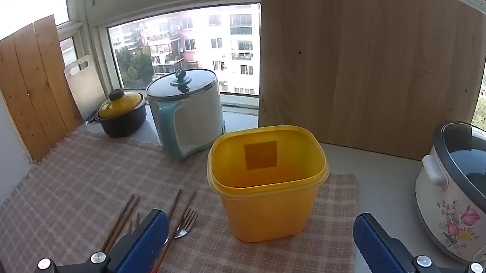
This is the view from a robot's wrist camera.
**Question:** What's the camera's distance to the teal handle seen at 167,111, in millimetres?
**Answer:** Approximately 398 millimetres.

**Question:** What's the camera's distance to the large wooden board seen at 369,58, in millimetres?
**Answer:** Approximately 403 millimetres.

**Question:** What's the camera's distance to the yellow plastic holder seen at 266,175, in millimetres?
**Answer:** Approximately 371 millimetres.

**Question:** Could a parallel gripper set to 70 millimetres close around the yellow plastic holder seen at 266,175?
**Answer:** No

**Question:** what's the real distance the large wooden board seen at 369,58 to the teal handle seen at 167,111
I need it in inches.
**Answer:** Roughly 16.7 inches.

